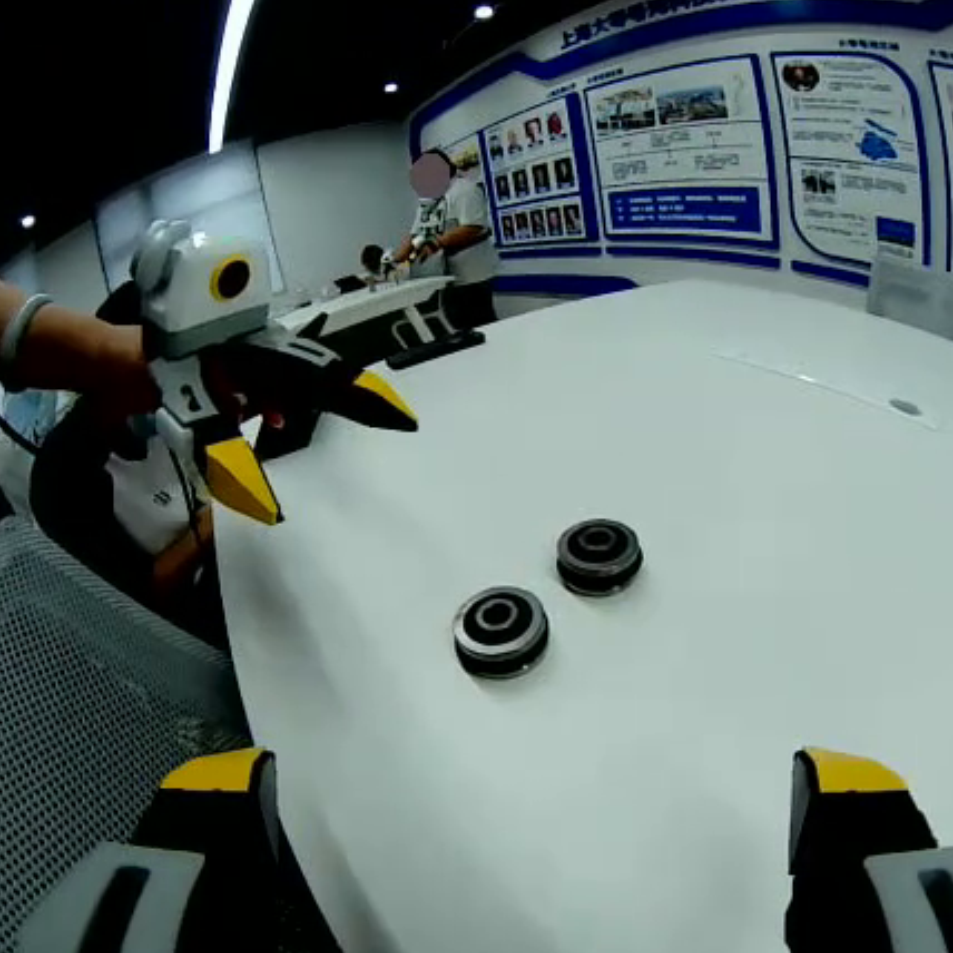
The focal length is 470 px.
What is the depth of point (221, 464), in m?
0.176
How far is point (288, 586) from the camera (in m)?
0.273
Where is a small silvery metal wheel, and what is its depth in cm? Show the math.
Position in the image: (497, 631)
Edges: (453, 632), (546, 632)
Size in the image = 546 - 453 = 93 px
True size ~ 4.1 cm
Depth = focal length * true size / size in the image = 470 * 4.1 / 93 = 20.7 cm
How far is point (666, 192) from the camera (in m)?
2.000
